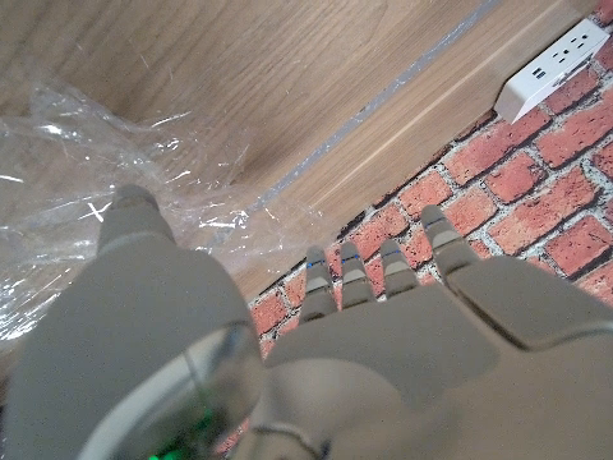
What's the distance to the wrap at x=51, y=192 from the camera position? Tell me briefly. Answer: Somewhere near 0.185 metres.
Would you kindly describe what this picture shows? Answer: A grey robotic hand is seen close up beside crinkled clear plastic on a wood-grain surface, with a red brick-patterned surface and a white unit with outlets nearby.
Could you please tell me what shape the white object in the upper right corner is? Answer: It is a rectangular box shape.
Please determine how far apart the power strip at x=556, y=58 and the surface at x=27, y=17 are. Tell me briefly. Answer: About 0.607 metres.
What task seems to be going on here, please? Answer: Possibly handling clear plastic wrap
